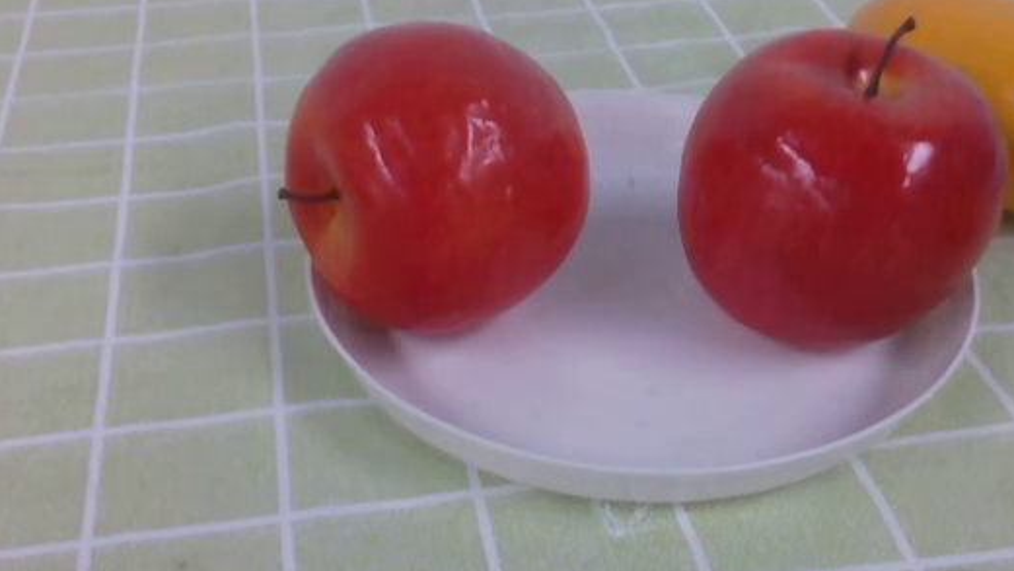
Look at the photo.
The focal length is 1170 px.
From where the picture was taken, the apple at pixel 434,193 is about 28cm away.
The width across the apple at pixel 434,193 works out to 8cm.
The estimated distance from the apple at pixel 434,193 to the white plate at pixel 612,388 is 8cm.
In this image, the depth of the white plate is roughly 32cm.
